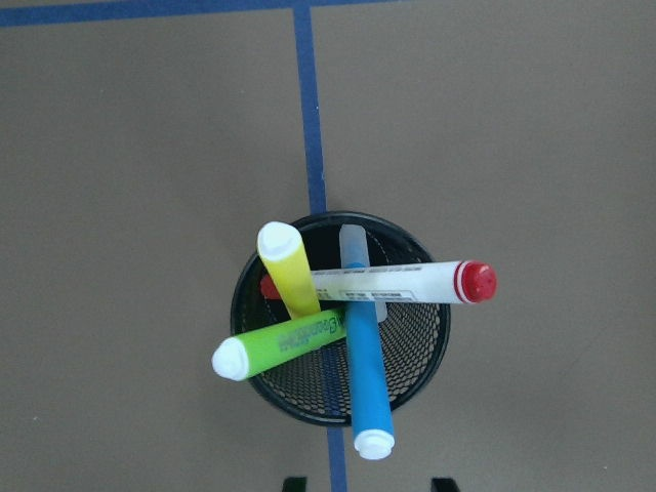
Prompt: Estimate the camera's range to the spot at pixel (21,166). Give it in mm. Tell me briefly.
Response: The depth of the spot at pixel (21,166) is 269 millimetres.

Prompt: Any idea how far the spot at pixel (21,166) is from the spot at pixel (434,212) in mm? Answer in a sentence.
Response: In the real scene, the spot at pixel (21,166) and the spot at pixel (434,212) are separated by 242 millimetres, point to point.

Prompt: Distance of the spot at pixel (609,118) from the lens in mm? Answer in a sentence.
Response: The spot at pixel (609,118) has a depth from the camera of 290 millimetres.

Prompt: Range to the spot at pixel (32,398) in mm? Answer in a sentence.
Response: Seen from the camera, the spot at pixel (32,398) lies at a depth of 283 millimetres.

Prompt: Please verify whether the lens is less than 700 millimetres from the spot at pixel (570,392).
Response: yes

